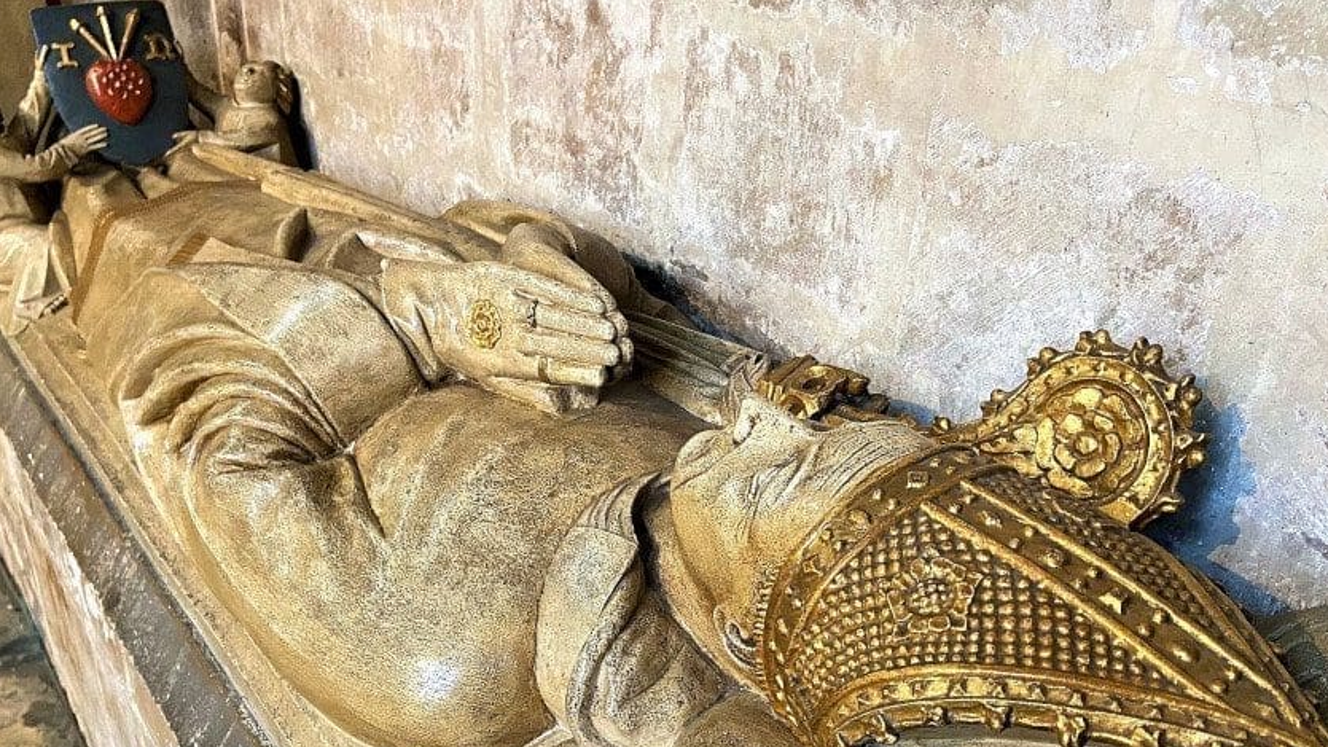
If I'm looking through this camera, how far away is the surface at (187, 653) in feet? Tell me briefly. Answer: That's 5.1 feet.
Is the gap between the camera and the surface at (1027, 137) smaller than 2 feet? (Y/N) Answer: N
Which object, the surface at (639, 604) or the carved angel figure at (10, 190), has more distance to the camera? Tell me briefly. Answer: The carved angel figure at (10, 190).
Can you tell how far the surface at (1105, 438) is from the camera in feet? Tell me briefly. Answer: The camera is 3.6 feet from the surface at (1105, 438).
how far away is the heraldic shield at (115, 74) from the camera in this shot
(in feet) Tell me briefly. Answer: The depth is 7.1 feet.
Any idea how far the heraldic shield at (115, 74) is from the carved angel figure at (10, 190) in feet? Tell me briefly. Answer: ~0.8 feet
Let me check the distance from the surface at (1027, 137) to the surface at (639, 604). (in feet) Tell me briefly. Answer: It's about 1.7 feet.
